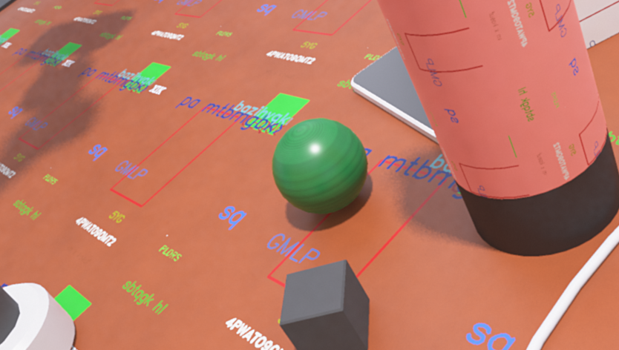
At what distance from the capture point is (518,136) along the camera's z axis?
1.075 ft

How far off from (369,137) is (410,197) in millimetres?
75

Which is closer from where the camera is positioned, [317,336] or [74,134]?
[317,336]

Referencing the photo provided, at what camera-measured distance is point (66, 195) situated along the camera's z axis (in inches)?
24.93

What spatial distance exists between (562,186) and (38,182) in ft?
1.574

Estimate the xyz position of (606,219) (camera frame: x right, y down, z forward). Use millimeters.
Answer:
(141, 21, 367)

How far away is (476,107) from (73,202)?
398mm

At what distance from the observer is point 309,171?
1.411 feet

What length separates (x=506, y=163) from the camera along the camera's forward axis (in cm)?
33.8

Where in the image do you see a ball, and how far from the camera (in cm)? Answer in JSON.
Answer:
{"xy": [320, 165], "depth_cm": 42.9}

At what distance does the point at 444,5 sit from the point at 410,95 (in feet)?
0.717

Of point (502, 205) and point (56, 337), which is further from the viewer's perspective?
point (56, 337)

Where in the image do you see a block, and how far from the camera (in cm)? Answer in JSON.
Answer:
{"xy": [326, 310], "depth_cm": 36.0}

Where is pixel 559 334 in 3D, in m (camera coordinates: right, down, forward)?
(0.109, 0.069, 0.336)

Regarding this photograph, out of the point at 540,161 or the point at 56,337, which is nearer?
the point at 540,161

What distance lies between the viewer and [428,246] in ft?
1.346

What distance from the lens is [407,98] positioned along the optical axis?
51.0 cm

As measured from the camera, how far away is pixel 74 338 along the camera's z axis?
48.3 centimetres

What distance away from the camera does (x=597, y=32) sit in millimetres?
475
